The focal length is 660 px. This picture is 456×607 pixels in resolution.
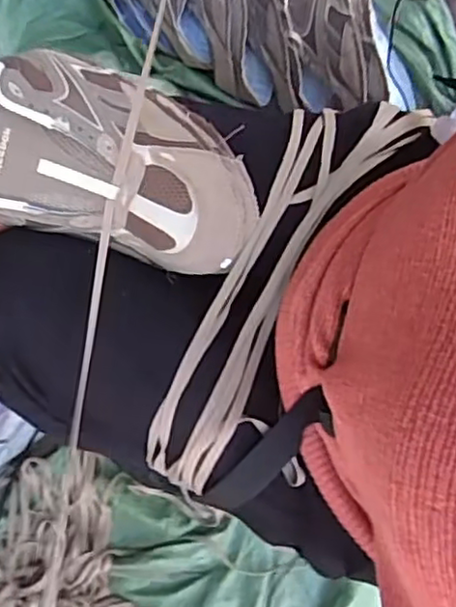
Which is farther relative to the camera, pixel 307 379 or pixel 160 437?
pixel 160 437

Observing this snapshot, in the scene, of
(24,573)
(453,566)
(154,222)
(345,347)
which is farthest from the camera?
(24,573)

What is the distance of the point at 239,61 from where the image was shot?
804 mm

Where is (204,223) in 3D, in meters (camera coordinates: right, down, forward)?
(-0.018, -0.060, 0.488)

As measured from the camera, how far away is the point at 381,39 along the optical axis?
2.923 ft

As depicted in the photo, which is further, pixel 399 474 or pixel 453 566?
pixel 399 474

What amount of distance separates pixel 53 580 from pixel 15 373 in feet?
1.324

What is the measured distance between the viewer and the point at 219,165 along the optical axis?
49.4 centimetres

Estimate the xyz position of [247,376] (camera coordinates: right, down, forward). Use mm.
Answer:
(15, 53, 493)

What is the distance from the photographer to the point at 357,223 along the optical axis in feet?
1.453

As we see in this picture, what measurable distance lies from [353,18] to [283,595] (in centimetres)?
70.8

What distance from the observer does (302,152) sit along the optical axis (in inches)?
20.05

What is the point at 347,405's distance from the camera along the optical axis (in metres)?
0.338

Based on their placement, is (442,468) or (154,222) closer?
(442,468)

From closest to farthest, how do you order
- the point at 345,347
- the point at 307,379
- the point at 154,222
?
1. the point at 345,347
2. the point at 307,379
3. the point at 154,222

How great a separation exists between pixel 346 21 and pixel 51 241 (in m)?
0.460

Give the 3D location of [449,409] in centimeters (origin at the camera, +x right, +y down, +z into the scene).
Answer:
(8.3, 3.9, 25.2)

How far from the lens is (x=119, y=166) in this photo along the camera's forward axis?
490 mm

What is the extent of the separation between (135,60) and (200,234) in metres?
0.481

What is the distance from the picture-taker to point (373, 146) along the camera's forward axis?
0.502 meters

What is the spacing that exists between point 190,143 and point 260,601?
605mm

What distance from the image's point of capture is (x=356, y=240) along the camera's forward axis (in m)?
0.434

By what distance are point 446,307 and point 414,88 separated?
71.3cm
